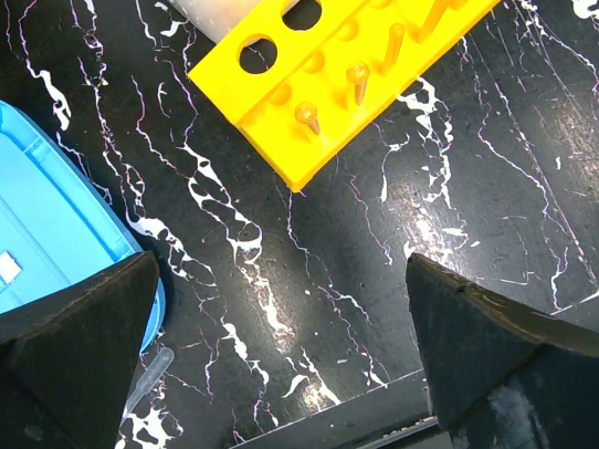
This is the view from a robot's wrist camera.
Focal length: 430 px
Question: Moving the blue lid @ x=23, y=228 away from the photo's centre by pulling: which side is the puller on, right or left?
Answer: left

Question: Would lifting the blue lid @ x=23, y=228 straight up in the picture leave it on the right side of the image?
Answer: no

